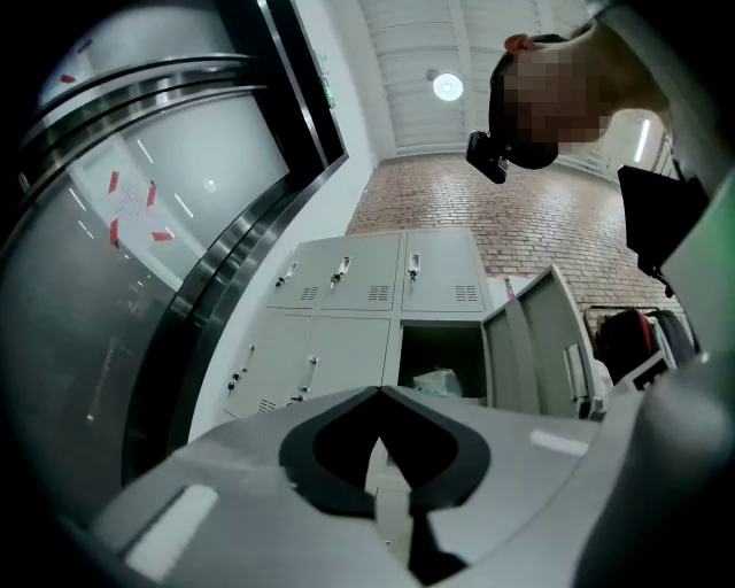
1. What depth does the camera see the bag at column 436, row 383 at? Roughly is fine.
The camera sees the bag at column 436, row 383 at a depth of 0.44 m.
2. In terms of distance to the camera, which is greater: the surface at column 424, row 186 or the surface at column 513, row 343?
Comparing how far the surface at column 424, row 186 and the surface at column 513, row 343 are from the camera, the farther is the surface at column 424, row 186.
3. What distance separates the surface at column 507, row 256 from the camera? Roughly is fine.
The estimated depth of the surface at column 507, row 256 from the camera is 1.02 m.
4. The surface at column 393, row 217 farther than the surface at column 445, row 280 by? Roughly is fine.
The surface at column 393, row 217 is more remote from the camera than the surface at column 445, row 280 by 0.99 m.
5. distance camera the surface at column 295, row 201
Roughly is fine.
Along the camera's viewing axis, the surface at column 295, row 201 is 0.88 m out.
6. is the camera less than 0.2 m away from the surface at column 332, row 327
no
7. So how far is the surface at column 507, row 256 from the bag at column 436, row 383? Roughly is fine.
The bag at column 436, row 383 lies at a distance from the surface at column 507, row 256 of about 1.09 m.
